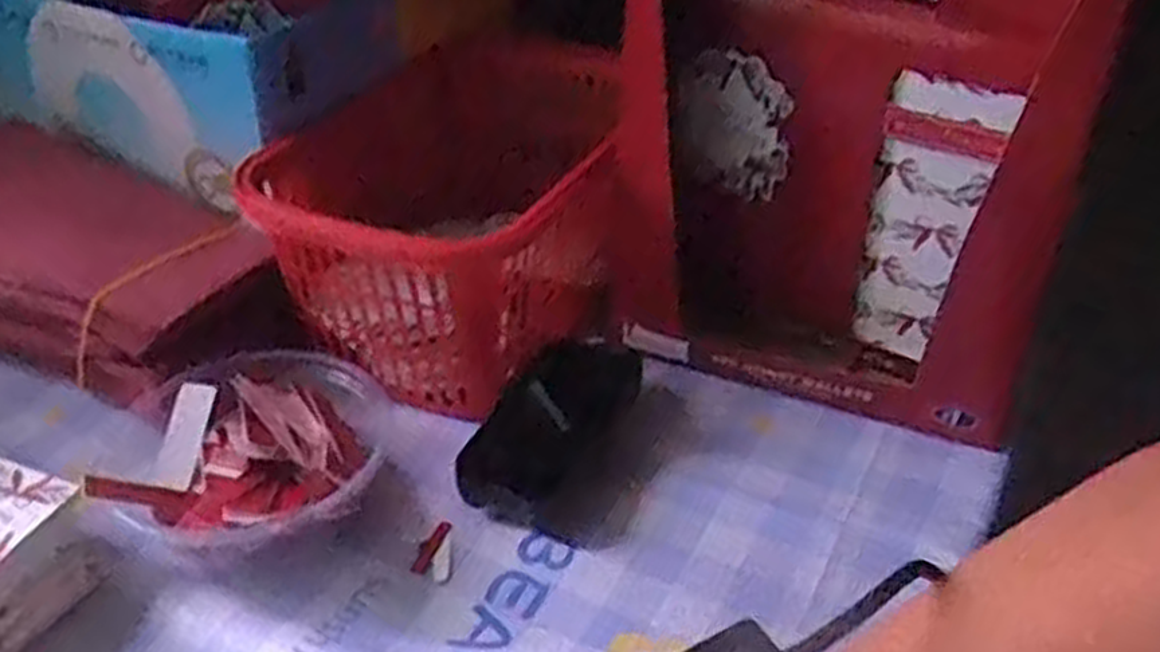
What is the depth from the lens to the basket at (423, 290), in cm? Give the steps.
Edge pixels: (234, 188), (614, 188)
Actual span across the view: about 20.0 cm
Apparent span = 614 - 234 = 380 px
Focal length: about 1050 px
Distance from the camera = focal length * actual span / apparent span = 1050 * 20.0 / 380 = 55.3 cm
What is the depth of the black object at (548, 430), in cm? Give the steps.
Edge pixels: (614, 347), (471, 506)
Actual span across the view: about 9.8 cm
Apparent span = sqrt((614 - 471)^2 + (506 - 347)^2) = 214 px
Distance from the camera = focal length * actual span / apparent span = 1050 * 9.8 / 214 = 48.1 cm
